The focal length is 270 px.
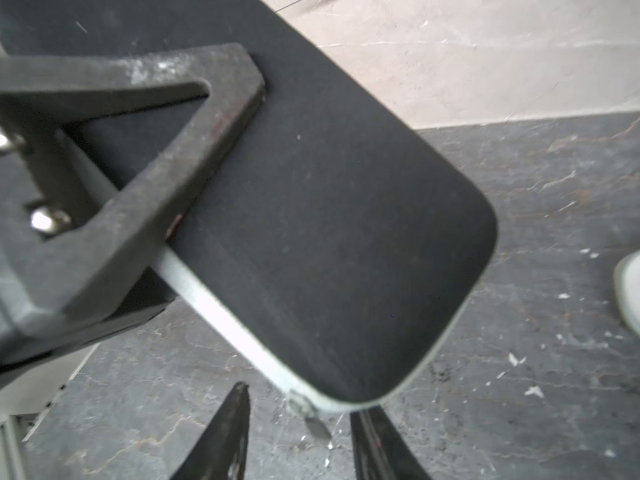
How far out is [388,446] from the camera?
66 mm

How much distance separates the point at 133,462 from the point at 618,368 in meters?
0.492

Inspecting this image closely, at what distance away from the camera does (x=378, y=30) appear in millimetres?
413

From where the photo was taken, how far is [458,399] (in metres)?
0.244

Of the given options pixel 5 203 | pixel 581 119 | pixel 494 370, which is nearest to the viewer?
pixel 5 203

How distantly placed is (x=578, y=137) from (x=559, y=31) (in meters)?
0.120

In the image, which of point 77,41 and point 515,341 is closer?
point 77,41

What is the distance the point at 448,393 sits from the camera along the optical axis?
249 millimetres

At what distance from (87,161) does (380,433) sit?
107 millimetres

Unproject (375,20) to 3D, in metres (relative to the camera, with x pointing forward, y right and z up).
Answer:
(0.405, 0.081, 0.303)

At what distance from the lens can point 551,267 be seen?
28.3 centimetres

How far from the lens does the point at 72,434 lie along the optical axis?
0.366 meters

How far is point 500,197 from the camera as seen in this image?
13.80 inches

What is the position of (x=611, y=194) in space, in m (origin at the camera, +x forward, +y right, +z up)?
(0.305, 0.306, 0.044)

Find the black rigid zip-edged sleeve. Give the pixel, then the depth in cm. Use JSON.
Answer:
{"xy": [327, 208], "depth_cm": 8.1}

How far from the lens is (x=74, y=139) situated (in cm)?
7.2

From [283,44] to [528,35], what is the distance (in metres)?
0.412

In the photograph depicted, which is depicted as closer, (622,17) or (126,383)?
(622,17)
